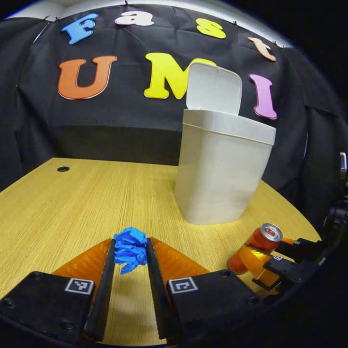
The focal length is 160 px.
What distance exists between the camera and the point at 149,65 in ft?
1.73

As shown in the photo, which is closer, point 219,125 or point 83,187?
point 219,125

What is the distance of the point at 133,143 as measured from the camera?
2.150 ft

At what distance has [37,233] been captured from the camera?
0.734 ft

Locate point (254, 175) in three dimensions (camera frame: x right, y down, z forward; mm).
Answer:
(186, 2, 321)

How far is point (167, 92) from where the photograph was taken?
1.926ft

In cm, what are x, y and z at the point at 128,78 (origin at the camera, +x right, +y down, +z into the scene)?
(-16.4, -47.1, 53.1)

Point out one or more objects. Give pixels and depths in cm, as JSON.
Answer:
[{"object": "white plastic bin", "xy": [224, 174], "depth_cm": 30.4}]

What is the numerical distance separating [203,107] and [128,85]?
0.36 metres

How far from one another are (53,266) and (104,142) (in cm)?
59.0

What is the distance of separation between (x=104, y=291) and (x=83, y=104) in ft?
2.39

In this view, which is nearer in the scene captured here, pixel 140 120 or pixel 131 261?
pixel 131 261

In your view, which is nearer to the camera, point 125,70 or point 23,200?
point 23,200

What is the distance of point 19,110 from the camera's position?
0.43 metres

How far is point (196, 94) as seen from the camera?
397 millimetres

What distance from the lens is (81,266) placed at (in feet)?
0.25

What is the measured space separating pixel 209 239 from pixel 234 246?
7.3cm

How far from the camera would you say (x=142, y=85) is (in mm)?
560
